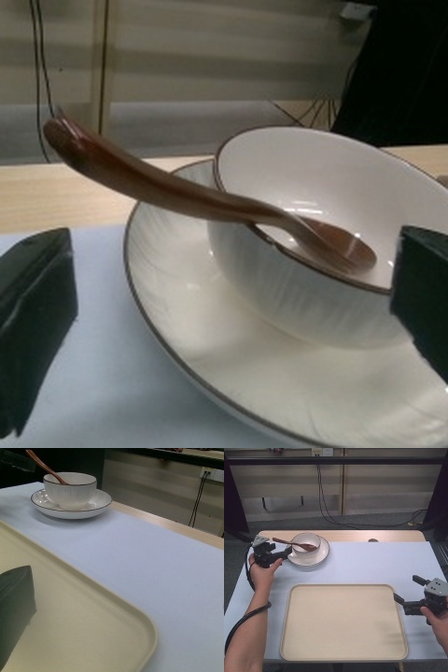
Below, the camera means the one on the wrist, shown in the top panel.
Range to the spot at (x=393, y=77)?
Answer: About 53.6 inches from the camera.
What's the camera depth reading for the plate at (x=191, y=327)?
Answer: It's roughly 7.0 inches from the lens.
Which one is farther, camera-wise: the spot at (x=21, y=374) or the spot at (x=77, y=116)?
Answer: Farther: the spot at (x=77, y=116)
